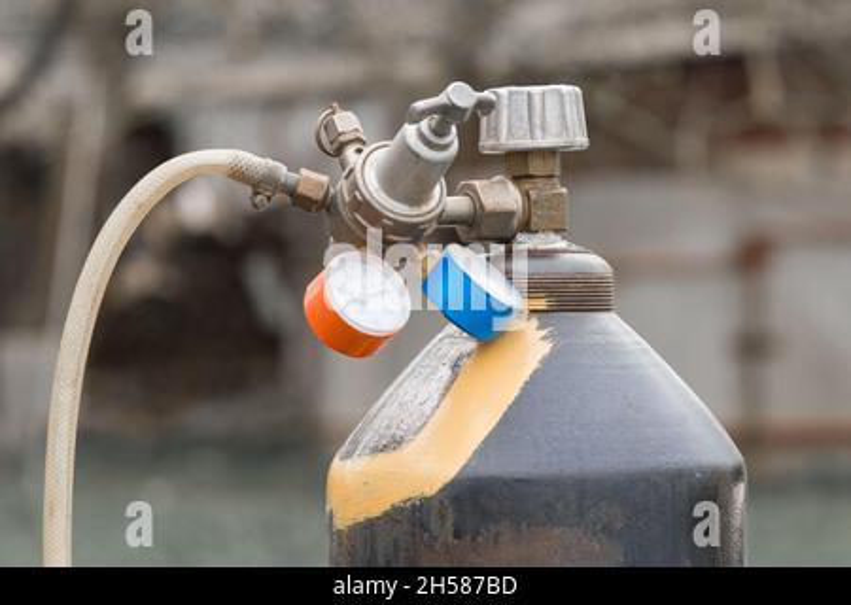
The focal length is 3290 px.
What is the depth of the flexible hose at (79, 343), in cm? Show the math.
Edge pixels: (270, 159), (42, 563)
Physical size ≈ 23.6 cm
Size in pixels = sqrt((270 - 42)^2 + (563 - 159)^2) = 464 px
Depth = focal length * physical size / size in pixels = 3290 * 23.6 / 464 = 167.3 cm
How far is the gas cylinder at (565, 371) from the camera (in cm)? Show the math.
Edge pixels: (538, 84), (538, 564)
Physical size ≈ 24.0 cm
Size in pixels = 564 - 84 = 480 px
Depth = focal length * physical size / size in pixels = 3290 * 24.0 / 480 = 164.5 cm
